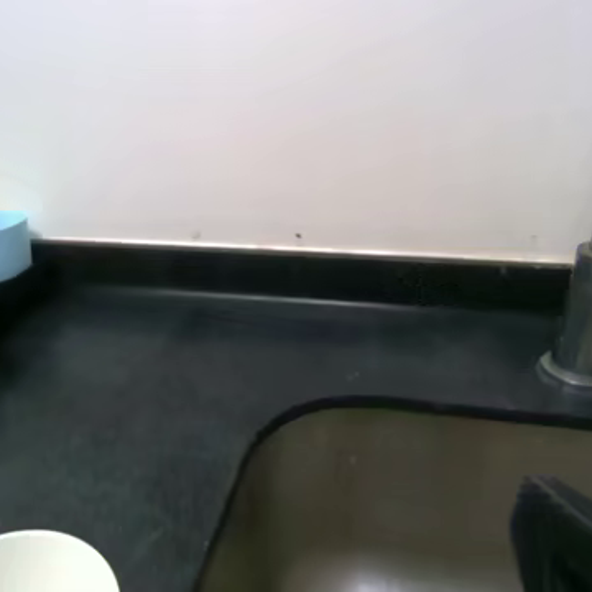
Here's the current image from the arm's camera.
Q: In the end effector's frame, what displacement reaches the white cup at 41,564? A rough figure will do.
A: left: 8 centimetres, down: 10 centimetres and forward: 5 centimetres
